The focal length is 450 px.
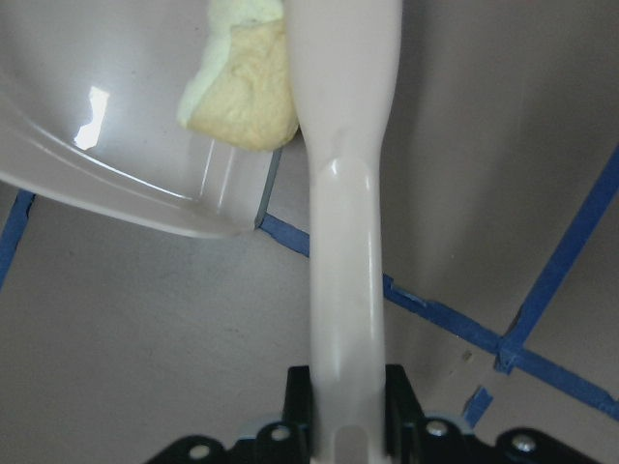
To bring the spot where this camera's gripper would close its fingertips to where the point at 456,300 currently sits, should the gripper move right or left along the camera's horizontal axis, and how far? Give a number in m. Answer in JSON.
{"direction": "right", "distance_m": 0.056}

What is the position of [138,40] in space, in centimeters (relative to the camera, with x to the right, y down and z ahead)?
(-8.0, -8.9, 20.7)

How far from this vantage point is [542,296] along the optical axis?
8.14 inches

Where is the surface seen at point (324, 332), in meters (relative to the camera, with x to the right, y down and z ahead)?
(0.004, 0.032, 0.142)

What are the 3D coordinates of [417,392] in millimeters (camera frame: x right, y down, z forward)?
(51, 78, 218)

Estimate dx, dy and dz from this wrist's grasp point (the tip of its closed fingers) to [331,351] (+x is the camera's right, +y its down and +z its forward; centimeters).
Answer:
(-0.6, -2.0, -1.9)

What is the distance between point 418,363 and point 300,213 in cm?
9.2

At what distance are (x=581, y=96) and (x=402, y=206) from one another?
0.294 ft

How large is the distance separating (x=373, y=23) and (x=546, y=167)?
0.108 metres

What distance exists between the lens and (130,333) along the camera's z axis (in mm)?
228

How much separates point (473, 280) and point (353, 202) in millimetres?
94

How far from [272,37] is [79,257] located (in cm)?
14.2

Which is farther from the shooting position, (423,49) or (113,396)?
(113,396)

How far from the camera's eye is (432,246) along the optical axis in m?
0.208

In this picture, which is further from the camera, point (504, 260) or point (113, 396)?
point (113, 396)

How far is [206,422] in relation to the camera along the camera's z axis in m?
0.230

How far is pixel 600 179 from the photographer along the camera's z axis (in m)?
0.198

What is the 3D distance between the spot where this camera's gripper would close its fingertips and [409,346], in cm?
6.6

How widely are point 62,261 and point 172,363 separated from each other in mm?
76

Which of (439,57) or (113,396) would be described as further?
(113,396)

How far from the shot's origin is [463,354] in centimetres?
21.4

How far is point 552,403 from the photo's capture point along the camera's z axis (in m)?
0.213

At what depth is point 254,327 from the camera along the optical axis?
221 millimetres

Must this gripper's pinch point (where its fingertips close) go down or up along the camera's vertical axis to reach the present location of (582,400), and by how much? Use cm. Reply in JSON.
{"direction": "down", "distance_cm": 2.2}

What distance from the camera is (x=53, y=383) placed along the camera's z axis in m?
0.235
